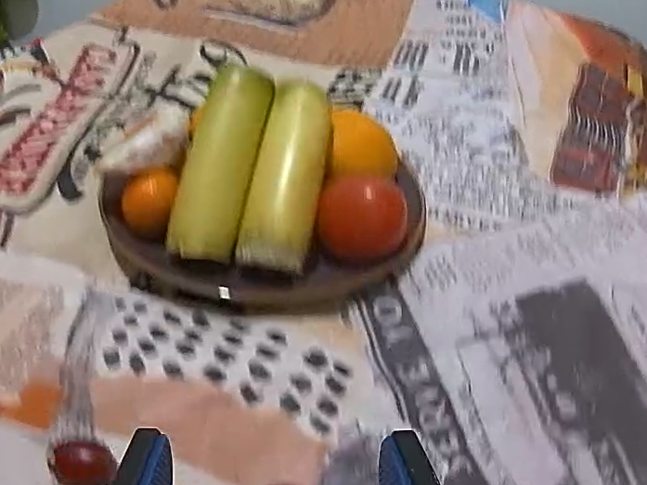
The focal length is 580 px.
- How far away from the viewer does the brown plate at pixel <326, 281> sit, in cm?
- It's 28 cm away.
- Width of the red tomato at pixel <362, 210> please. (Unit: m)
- It's about 0.05 m across.
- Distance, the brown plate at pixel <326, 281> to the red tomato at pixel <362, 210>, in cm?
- approx 4 cm
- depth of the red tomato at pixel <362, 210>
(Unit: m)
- It's 0.28 m away.
